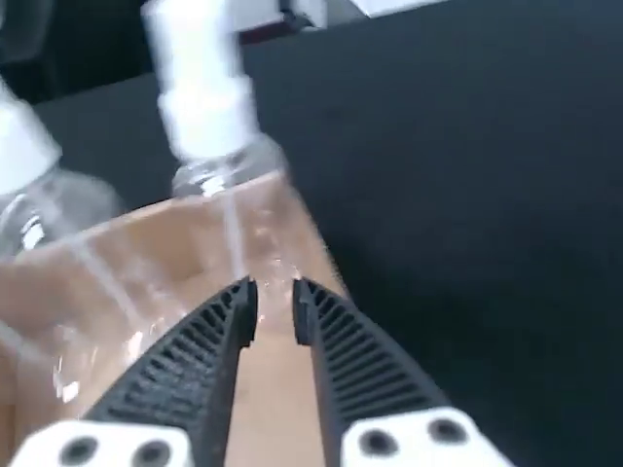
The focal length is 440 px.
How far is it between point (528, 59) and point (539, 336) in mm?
197

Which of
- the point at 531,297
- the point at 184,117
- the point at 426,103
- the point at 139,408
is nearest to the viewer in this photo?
the point at 139,408

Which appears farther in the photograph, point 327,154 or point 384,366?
point 327,154

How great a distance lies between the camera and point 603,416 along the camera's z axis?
0.167 m

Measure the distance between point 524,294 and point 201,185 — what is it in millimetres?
151

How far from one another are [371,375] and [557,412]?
12.1 cm

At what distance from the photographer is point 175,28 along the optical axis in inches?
4.80

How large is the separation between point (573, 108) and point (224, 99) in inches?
9.00

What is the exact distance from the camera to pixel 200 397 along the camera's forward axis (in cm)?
8.8

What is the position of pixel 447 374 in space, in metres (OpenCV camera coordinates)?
(0.060, 0.063, 0.188)

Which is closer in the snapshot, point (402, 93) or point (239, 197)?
point (239, 197)

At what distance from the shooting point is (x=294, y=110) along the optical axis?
0.301 m

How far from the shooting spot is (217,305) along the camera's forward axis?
11.5 centimetres

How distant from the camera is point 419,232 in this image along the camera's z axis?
0.757 feet

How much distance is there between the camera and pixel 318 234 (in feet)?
0.793

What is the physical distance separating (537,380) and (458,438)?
0.125m

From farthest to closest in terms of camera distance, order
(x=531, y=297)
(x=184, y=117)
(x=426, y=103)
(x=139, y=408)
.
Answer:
(x=426, y=103) > (x=531, y=297) > (x=184, y=117) > (x=139, y=408)

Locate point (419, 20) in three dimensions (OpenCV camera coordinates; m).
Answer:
(0.086, -0.156, 0.338)

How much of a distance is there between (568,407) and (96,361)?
207 mm

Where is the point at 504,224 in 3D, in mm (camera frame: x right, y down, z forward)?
(102, -1, 226)

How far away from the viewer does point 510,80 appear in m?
0.287

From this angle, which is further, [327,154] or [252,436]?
[327,154]

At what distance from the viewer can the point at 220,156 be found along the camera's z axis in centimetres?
14.4
